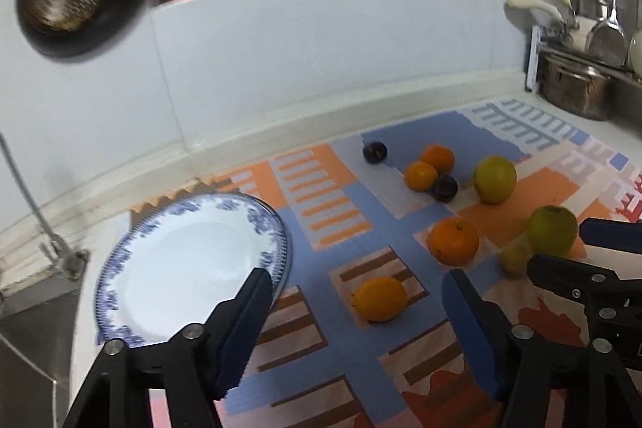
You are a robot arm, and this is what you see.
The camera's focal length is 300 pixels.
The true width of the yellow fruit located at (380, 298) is 0.04 meters.
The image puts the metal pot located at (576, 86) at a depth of 0.46 meters.
